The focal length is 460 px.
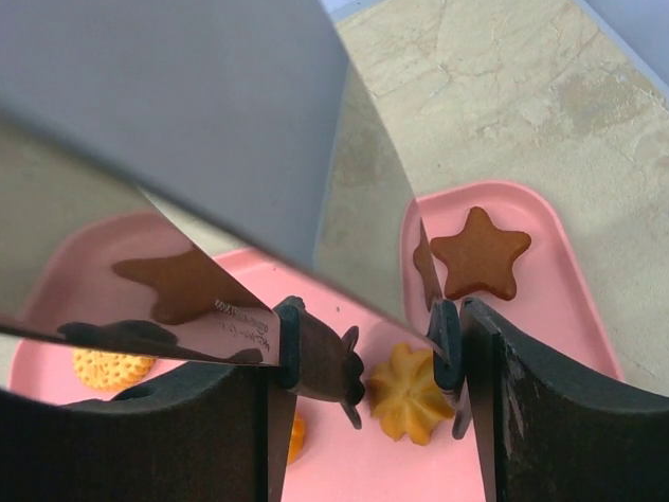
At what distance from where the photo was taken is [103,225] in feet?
0.215

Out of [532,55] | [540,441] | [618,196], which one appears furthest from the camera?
[532,55]

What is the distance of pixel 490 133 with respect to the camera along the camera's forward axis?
25.7 cm

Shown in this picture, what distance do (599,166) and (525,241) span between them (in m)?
0.064

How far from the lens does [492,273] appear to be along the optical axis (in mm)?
217

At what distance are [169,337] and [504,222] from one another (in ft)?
0.639

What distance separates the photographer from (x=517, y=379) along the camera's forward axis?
0.273ft

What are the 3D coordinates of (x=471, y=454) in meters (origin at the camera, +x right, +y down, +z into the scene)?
(0.060, 0.090, 0.195)

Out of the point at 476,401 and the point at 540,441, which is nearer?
the point at 540,441

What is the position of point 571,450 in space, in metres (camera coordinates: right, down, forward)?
(0.032, 0.027, 0.058)

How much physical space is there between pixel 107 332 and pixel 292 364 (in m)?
0.061

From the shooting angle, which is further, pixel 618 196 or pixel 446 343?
pixel 618 196

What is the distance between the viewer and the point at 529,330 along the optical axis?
0.676ft

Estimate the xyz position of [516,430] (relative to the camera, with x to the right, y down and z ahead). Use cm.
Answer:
(3.4, 3.4, 8.3)

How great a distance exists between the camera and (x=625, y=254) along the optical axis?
21.0cm

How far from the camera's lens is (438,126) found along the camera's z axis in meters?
0.269

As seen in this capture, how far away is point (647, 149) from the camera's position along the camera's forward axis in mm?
226

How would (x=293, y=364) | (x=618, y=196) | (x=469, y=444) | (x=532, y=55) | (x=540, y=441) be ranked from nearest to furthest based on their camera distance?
1. (x=540, y=441)
2. (x=293, y=364)
3. (x=469, y=444)
4. (x=618, y=196)
5. (x=532, y=55)

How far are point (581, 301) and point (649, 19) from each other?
0.199 m

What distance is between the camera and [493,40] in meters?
0.282

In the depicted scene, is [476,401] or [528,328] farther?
[528,328]

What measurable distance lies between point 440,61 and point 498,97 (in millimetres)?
47

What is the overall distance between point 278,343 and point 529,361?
0.059 m
